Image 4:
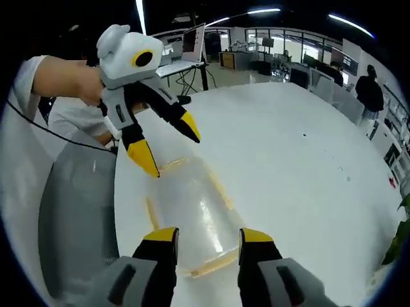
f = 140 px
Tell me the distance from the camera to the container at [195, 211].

9.6 inches

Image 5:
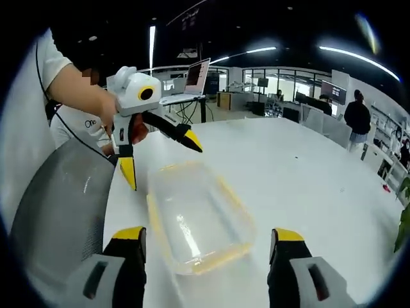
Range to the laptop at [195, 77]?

29.7 inches

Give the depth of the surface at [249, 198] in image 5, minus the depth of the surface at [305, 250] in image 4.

4.3 inches

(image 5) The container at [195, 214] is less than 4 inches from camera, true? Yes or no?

no

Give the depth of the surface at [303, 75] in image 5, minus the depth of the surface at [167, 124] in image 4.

123.6 inches

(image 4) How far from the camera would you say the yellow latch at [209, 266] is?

6.9 inches

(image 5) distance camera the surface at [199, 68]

28.0 inches

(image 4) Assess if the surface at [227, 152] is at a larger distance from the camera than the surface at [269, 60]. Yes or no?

no

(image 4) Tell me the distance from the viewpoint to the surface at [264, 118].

16.5 inches

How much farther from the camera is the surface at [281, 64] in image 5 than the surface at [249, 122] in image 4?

141.6 inches

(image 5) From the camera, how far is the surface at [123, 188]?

11.5 inches

